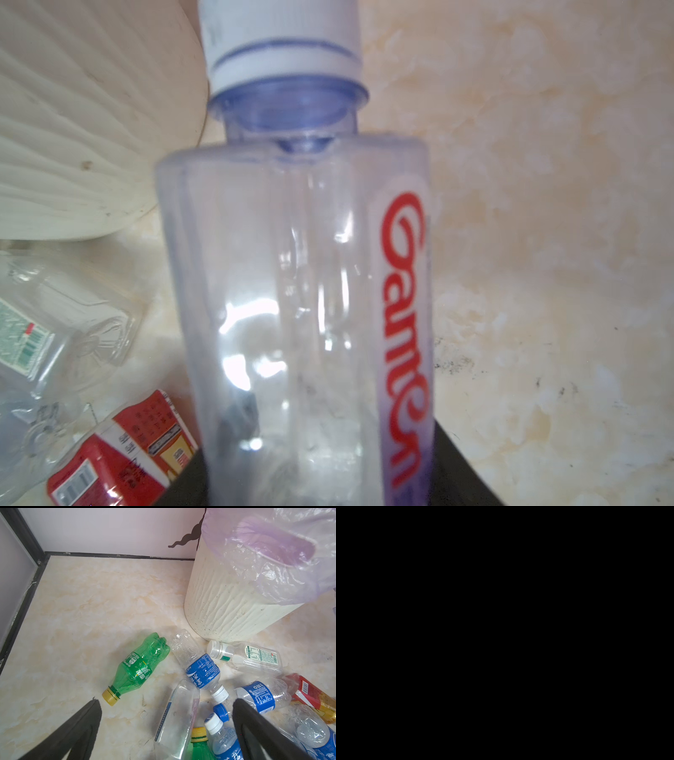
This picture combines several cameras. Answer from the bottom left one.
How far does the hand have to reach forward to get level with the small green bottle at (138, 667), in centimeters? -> around 15.3cm
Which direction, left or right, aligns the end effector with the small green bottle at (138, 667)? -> left
